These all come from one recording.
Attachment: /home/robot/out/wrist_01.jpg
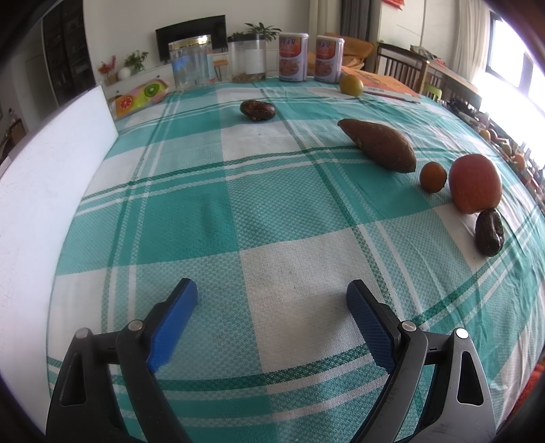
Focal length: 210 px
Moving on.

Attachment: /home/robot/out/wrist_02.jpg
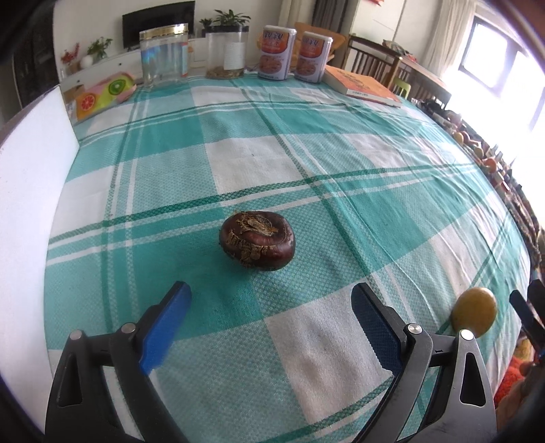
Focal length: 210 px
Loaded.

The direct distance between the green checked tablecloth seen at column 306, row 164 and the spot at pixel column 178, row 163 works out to 0.126 metres.
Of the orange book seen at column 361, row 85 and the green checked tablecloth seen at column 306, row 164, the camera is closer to the green checked tablecloth.
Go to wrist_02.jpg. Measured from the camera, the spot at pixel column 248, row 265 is 0.115 metres away.
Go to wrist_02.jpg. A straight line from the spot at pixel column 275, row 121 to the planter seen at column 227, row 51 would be 0.216 metres long.
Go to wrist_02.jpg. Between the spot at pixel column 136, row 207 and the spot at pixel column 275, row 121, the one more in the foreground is the spot at pixel column 136, row 207.
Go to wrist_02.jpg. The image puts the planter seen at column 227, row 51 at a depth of 0.288 metres.
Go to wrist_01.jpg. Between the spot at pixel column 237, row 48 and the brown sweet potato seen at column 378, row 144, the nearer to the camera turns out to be the brown sweet potato seen at column 378, row 144.
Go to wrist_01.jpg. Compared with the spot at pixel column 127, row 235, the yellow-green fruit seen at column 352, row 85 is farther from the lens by 0.180 metres.
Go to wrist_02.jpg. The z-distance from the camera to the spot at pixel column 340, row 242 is 0.155 metres.
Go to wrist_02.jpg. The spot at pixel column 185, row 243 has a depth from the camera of 0.137 metres.
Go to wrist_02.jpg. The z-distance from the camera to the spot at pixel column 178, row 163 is 0.181 metres.
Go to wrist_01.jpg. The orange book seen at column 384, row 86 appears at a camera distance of 0.366 metres.
